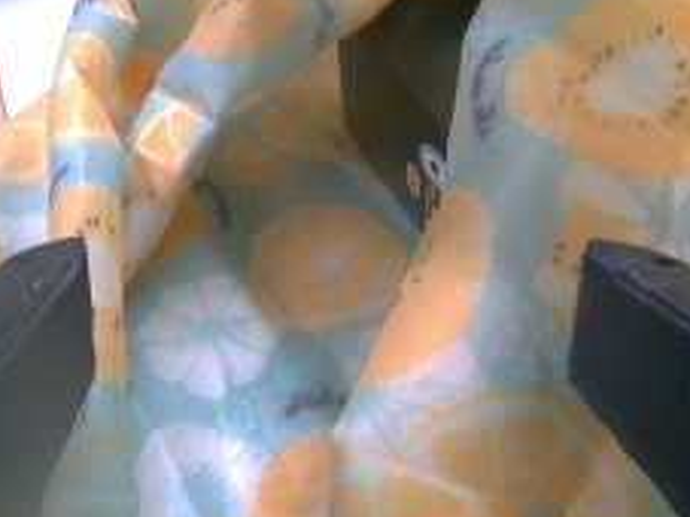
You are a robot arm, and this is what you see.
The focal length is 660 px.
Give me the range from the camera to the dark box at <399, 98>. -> approx. 0.210 m
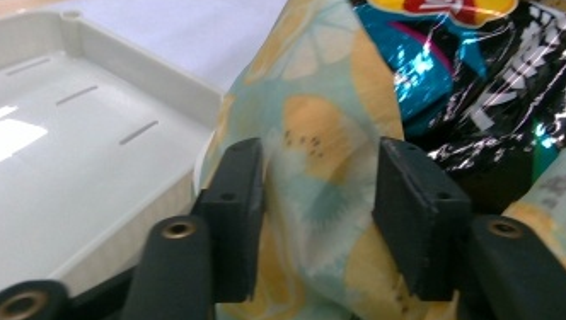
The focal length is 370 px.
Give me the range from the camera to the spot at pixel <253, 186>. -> approx. 0.083 m
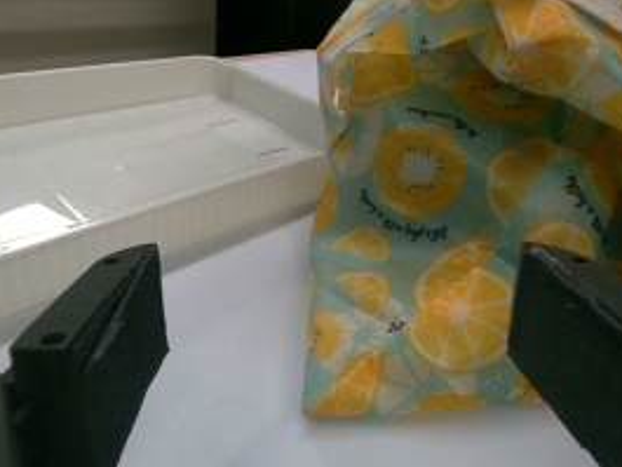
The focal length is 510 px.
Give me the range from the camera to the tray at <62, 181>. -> approx. 0.324 m
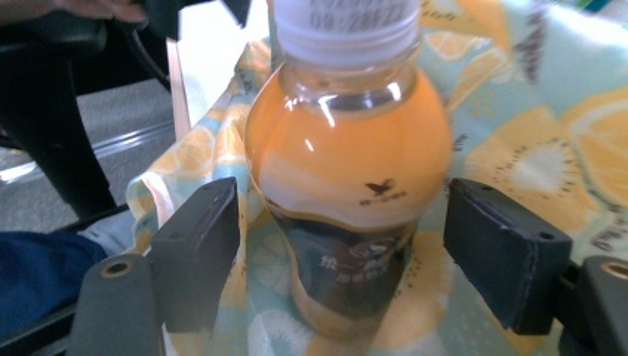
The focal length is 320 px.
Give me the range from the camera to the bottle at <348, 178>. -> approx. 0.071 m
